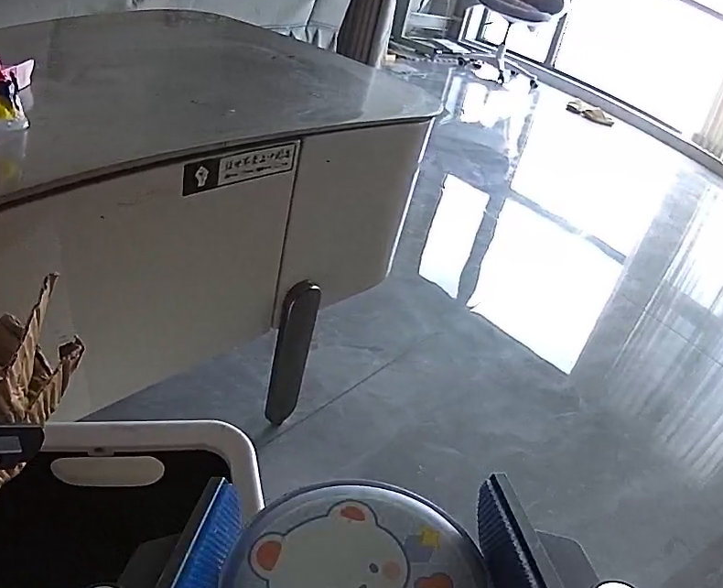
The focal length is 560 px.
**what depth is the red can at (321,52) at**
I can't answer that: there isn't a red can in the photo.

